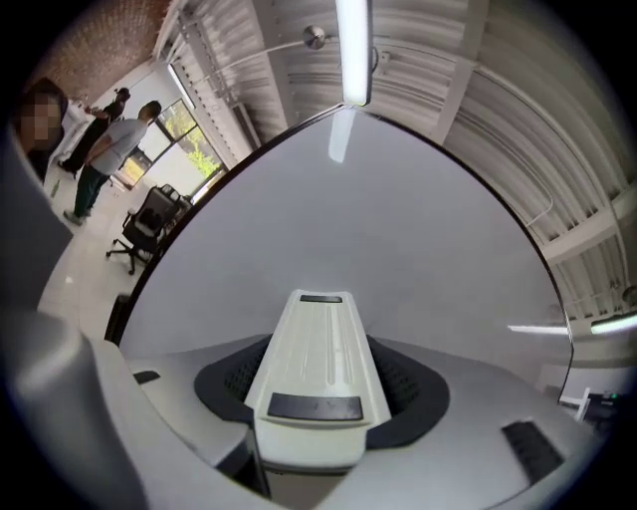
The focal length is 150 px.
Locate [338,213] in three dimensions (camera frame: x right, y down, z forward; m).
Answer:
(0.019, -0.045, 0.153)

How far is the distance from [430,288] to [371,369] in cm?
10.5

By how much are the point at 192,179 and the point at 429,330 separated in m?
5.144

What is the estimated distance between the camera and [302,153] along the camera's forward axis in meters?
0.188

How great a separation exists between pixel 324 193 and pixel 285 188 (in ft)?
0.157

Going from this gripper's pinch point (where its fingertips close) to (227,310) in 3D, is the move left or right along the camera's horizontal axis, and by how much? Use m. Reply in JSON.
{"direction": "left", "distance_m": 0.081}

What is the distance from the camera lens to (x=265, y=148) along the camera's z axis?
197 millimetres

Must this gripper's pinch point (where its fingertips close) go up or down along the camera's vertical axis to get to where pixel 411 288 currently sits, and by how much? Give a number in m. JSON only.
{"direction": "up", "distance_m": 0.023}

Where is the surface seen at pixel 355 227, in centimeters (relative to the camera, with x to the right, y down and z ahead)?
(3.6, -2.9, 14.7)

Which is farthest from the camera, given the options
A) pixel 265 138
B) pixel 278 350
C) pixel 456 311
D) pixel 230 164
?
pixel 230 164

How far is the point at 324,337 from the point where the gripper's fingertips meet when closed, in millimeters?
23

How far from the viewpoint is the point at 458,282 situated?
0.416 ft

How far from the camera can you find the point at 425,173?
0.174 m

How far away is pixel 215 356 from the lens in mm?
111

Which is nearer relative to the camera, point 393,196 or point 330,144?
point 393,196

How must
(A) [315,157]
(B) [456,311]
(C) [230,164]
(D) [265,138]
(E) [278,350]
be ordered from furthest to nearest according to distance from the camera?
(C) [230,164]
(D) [265,138]
(A) [315,157]
(B) [456,311]
(E) [278,350]

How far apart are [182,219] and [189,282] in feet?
0.313

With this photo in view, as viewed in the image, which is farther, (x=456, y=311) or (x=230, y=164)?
(x=230, y=164)

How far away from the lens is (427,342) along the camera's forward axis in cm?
11.1

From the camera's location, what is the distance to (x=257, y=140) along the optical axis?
2313 millimetres

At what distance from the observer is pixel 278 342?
0.264 ft

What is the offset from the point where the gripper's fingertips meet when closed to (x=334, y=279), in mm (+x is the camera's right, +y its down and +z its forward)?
(20, -32, 25)

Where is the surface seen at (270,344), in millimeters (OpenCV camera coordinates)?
(-29, 52, 79)

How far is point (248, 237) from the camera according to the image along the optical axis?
5.81 inches

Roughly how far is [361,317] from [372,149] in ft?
0.734

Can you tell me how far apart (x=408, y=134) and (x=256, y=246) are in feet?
1.043

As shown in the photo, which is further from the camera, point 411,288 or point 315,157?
point 315,157
